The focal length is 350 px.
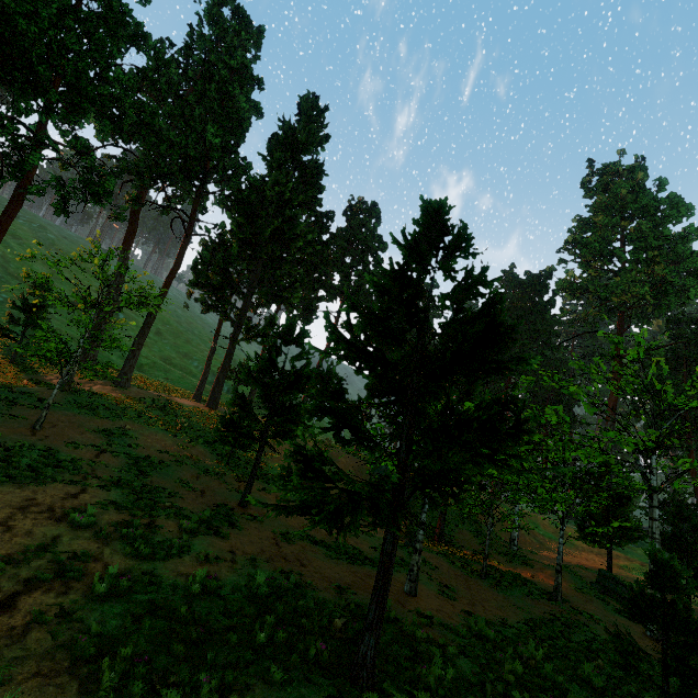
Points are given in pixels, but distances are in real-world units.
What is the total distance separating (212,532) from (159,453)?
8.58 meters

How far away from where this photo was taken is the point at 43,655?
16.0 ft

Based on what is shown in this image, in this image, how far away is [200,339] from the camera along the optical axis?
6304 centimetres

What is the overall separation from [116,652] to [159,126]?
3324 cm

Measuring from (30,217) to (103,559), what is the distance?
81.2 m

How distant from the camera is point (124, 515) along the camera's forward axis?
10778 mm

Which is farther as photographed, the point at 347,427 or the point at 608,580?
the point at 608,580

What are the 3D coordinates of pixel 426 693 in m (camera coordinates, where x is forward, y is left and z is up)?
(5.95, -1.31, -5.83)

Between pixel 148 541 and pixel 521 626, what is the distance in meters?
13.0

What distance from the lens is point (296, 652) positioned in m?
6.02

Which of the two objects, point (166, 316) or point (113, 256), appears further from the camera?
point (166, 316)

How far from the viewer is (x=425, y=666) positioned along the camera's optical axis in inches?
250

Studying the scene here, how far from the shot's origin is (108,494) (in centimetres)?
1210

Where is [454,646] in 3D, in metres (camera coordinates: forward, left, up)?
(7.45, -2.24, -6.32)

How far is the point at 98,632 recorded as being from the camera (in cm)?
534

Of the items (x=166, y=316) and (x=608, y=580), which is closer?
(x=608, y=580)

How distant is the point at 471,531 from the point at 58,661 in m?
27.4

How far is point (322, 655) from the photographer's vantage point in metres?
6.17

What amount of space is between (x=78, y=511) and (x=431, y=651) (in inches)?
392

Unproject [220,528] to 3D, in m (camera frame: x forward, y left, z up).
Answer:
(11.95, 4.39, -6.09)

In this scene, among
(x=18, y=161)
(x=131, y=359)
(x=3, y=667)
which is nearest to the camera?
(x=3, y=667)

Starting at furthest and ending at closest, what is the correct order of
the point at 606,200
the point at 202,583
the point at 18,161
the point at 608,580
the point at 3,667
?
the point at 606,200, the point at 608,580, the point at 18,161, the point at 202,583, the point at 3,667

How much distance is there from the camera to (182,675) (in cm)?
489
